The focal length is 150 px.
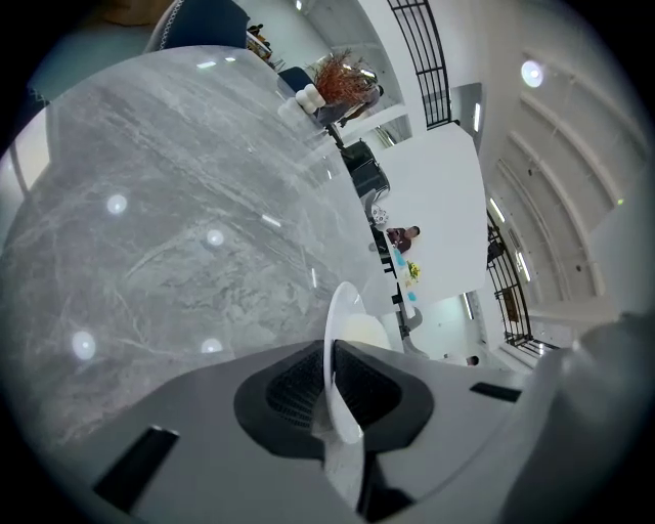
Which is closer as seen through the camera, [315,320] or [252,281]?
[252,281]

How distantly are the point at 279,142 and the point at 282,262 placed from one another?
7.46 inches

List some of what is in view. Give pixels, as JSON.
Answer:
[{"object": "plate", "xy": [343, 337]}]

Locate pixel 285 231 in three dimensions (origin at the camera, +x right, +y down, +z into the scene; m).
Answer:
(-0.041, -0.031, 0.137)

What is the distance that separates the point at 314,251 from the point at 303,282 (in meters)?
0.048

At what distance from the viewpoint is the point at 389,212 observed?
9.908 ft

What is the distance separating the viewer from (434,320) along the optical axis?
413.2 centimetres

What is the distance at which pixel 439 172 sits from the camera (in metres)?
2.655

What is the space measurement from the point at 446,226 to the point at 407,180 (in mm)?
1324

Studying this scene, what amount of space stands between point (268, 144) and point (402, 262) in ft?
4.618

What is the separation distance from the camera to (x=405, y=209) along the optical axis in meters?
2.884

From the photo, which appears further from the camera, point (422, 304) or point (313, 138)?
point (422, 304)

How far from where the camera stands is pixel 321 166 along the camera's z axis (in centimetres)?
31.9

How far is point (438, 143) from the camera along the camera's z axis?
106.96 inches

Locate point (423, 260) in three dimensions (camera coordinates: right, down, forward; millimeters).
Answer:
(1745, -91, 2631)

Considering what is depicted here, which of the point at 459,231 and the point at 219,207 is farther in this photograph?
the point at 459,231

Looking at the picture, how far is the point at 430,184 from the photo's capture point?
8.929ft

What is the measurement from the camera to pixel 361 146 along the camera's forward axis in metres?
2.871
